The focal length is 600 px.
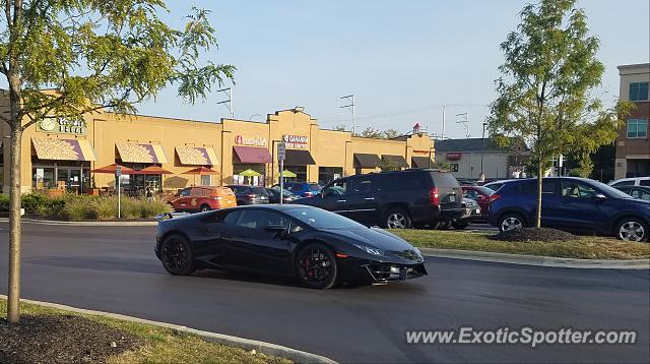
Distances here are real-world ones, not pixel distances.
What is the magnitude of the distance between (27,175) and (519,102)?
3276cm

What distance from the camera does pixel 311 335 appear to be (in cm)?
655

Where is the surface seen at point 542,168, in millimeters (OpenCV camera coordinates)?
(5238, -330, 14320)

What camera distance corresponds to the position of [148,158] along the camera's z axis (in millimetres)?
43312

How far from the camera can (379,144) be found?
2539 inches

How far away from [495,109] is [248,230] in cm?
759

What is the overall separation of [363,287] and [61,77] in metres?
5.54

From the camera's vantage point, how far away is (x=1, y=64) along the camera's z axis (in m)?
5.39

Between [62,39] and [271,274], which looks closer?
[62,39]

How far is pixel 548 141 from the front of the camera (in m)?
13.9

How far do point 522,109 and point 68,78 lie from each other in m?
11.4

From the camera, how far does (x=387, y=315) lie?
7363mm

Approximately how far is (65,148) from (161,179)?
815 cm

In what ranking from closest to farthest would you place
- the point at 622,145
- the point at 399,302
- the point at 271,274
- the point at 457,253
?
the point at 399,302 → the point at 271,274 → the point at 457,253 → the point at 622,145

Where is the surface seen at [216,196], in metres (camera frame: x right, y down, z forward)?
(-5.23, 0.71, 28.78)

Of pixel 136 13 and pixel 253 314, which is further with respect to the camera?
pixel 253 314

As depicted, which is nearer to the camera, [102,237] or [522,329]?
[522,329]

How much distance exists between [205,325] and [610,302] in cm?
534

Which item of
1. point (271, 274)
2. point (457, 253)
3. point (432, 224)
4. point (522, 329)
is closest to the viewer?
point (522, 329)

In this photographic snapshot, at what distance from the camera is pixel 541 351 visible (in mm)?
5887

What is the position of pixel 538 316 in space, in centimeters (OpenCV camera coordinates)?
(258, 162, 719)

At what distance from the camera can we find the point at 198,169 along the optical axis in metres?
44.0

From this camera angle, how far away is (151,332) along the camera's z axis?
6.18m
